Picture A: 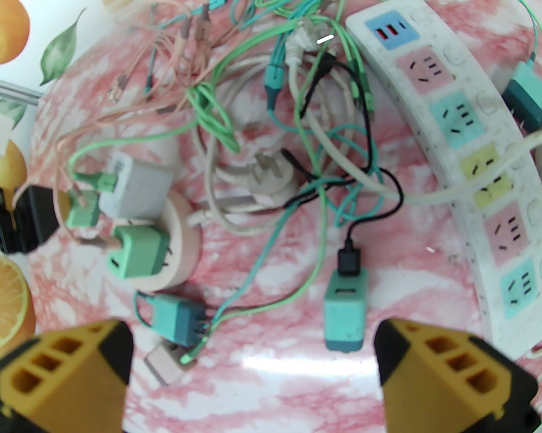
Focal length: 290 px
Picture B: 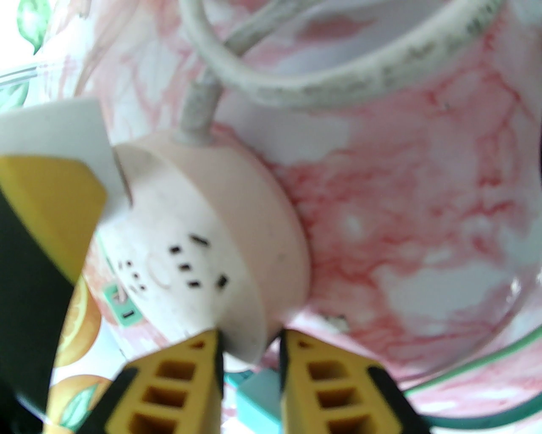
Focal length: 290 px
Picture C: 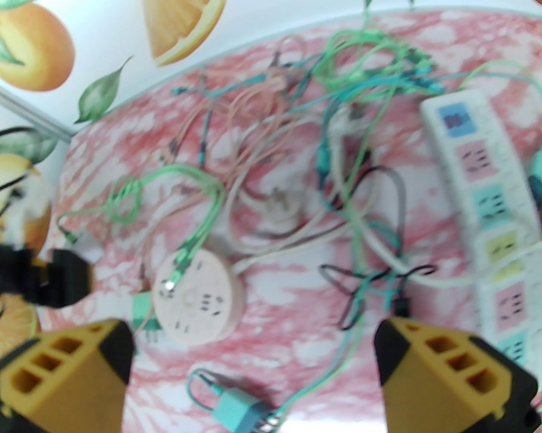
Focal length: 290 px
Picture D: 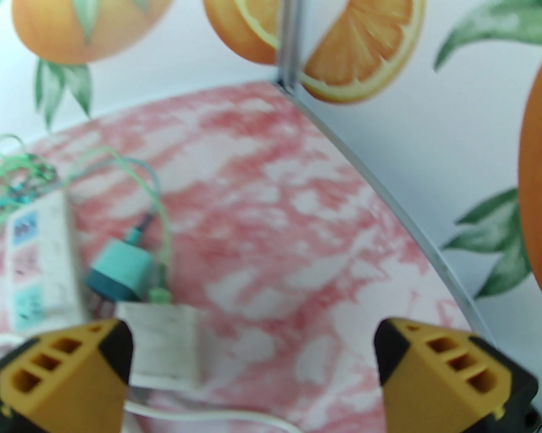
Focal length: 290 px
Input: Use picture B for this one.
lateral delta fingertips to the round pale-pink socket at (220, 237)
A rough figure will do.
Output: left by 1cm
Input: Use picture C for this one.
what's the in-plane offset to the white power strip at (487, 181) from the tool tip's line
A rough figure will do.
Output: right by 19cm / up by 3cm
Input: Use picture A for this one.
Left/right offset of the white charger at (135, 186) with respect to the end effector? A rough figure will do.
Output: left by 9cm
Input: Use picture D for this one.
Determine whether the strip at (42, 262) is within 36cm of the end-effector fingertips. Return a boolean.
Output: true
